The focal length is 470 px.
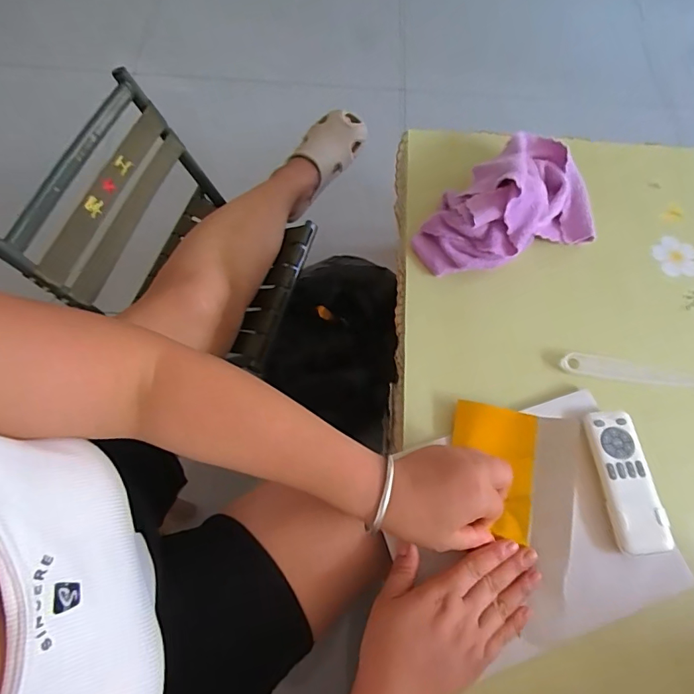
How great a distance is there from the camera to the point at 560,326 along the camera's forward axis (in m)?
0.511

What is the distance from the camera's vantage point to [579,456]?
420mm

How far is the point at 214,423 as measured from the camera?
14.20 inches

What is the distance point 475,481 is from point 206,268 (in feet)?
1.456

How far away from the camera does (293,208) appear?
3.055ft

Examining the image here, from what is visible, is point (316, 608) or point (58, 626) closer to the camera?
point (58, 626)

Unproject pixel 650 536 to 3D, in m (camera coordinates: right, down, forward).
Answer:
(0.267, 0.167, 0.410)

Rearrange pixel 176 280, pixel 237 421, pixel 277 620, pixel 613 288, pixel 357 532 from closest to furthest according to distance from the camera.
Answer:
1. pixel 237 421
2. pixel 357 532
3. pixel 277 620
4. pixel 613 288
5. pixel 176 280

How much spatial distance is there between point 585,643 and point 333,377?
51.6cm

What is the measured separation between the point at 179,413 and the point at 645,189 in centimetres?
61.8

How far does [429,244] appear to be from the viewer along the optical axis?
0.529 m

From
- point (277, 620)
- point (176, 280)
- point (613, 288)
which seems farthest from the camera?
point (176, 280)

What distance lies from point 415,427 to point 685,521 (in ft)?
0.868

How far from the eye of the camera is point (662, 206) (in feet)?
1.927

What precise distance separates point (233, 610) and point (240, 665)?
0.157 ft

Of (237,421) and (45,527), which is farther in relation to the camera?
(237,421)

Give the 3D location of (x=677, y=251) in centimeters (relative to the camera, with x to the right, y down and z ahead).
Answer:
(39.6, -11.4, 55.8)

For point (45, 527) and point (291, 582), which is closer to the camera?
point (45, 527)

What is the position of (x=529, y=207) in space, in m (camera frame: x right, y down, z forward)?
(0.193, -0.147, 0.492)

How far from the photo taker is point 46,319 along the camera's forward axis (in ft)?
0.961

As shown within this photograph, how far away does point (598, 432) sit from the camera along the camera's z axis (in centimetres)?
44.3

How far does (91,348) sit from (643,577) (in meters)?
0.475

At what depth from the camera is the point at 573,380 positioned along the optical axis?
0.482 metres
